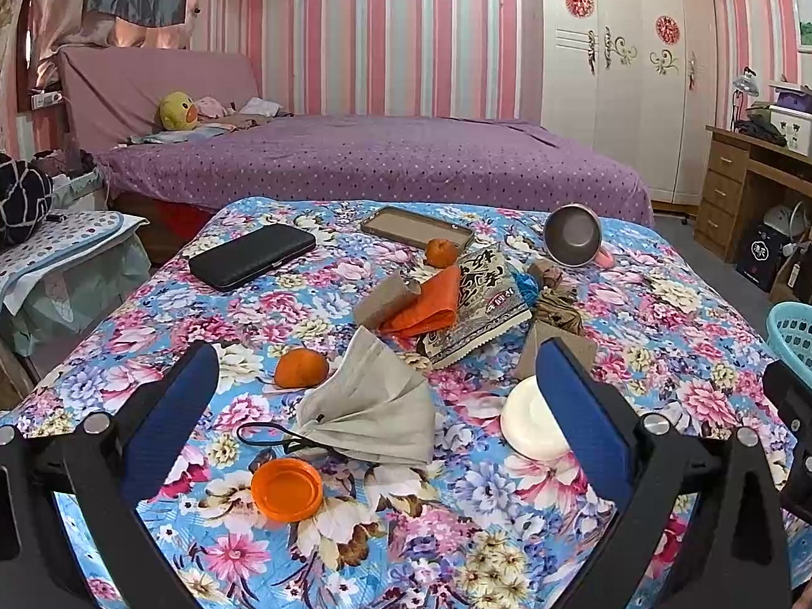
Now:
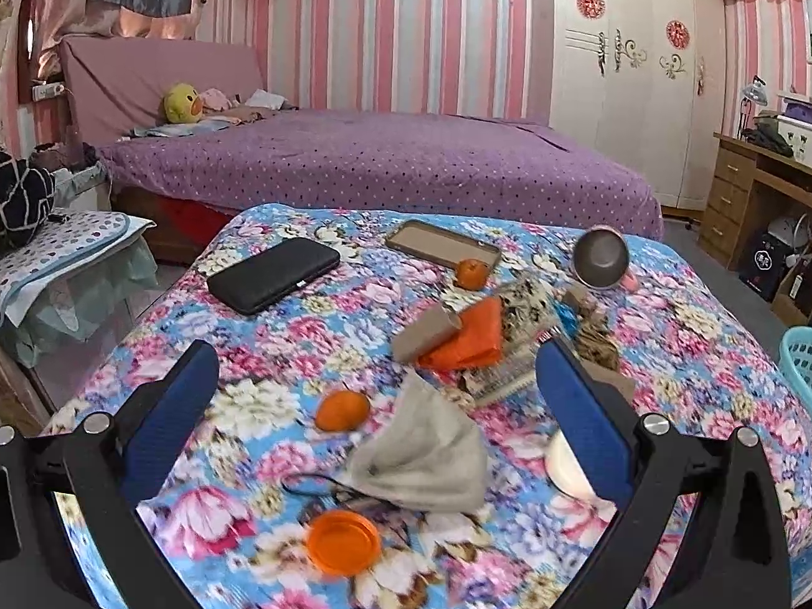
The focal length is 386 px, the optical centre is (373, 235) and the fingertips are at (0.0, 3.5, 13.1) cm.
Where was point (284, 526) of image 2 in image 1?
[235, 473]
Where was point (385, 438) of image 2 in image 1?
[331, 387]
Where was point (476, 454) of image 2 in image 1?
[424, 408]
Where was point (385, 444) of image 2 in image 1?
[332, 393]
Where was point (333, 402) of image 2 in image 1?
[291, 360]
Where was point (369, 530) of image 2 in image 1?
[314, 477]
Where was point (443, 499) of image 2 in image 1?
[387, 450]
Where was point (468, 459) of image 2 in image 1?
[415, 413]
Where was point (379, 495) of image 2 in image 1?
[325, 443]
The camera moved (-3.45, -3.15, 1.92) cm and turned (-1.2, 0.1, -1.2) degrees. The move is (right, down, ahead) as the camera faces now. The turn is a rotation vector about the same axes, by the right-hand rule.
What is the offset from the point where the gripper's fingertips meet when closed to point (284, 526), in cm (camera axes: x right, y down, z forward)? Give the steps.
Same point in image 1: (235, 473)
Lens distortion: too large to triangulate
Estimated depth ≈ 17.2 cm
Right of the camera ≈ -5.2 cm
Down from the camera ≈ 16.8 cm
Offset = (right, down, depth) − fingertips = (-5.2, 16.8, 17.2) − (0.0, 3.5, 13.1) = (-5.2, 13.3, 4.1) cm
Between the fingers? no
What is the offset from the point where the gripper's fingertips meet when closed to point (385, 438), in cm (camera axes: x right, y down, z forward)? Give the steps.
Same point in image 1: (331, 387)
Lens distortion: too large to triangulate
Estimated depth ≈ 20.0 cm
Right of the camera ≈ 0.6 cm
Down from the camera ≈ 11.7 cm
Offset = (right, down, depth) − fingertips = (0.6, 11.7, 20.0) − (0.0, 3.5, 13.1) = (0.6, 8.2, 6.9) cm
Between the fingers? no
